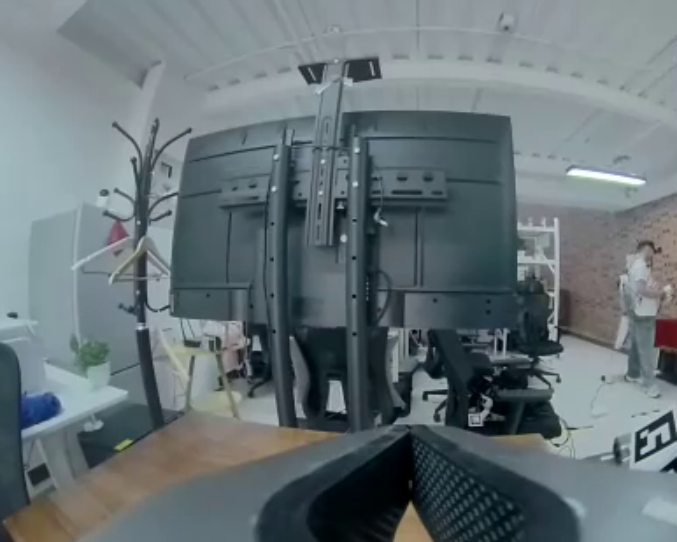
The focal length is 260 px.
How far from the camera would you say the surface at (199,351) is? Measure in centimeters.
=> The range from the camera to the surface at (199,351) is 165 cm.
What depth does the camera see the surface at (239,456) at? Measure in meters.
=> From the viewpoint of this photo, the surface at (239,456) is 0.52 m away.
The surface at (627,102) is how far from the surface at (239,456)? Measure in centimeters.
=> A straight line from the surface at (239,456) to the surface at (627,102) would be 341 cm long.
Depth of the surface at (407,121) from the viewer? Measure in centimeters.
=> In camera coordinates, the surface at (407,121) has a depth of 75 cm.
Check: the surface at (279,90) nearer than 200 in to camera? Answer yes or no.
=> yes
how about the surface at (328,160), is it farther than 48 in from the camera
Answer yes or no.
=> no
